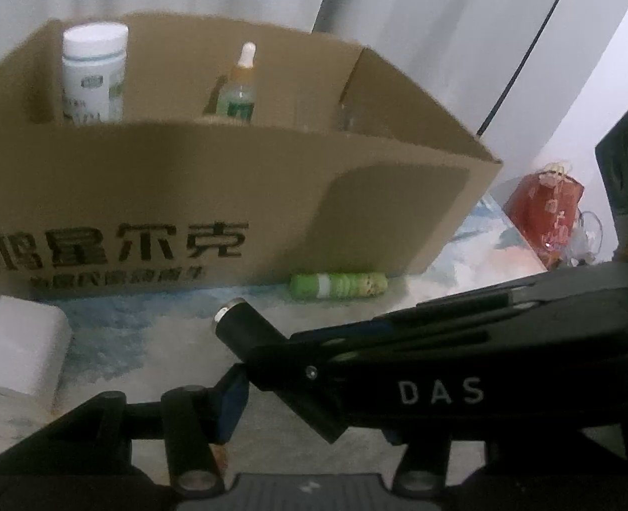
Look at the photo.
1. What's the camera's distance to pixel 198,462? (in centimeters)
6.4 cm
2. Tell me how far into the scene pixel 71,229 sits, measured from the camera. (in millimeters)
146 mm
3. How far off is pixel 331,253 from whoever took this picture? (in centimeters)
22.7 cm
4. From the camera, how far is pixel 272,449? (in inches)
6.4 in
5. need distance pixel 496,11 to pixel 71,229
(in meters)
1.362 m
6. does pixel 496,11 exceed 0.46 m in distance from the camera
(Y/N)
Y
